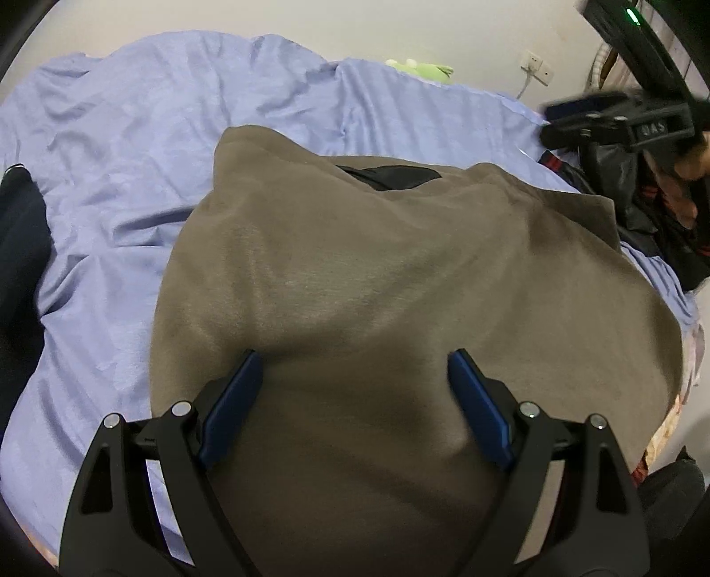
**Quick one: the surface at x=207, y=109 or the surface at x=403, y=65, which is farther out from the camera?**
the surface at x=403, y=65

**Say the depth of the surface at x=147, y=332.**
about 127 millimeters

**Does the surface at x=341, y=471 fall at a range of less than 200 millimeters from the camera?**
yes

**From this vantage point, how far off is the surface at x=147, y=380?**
about 110 millimeters

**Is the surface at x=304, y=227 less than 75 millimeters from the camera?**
no

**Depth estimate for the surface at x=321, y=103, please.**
about 308 millimeters

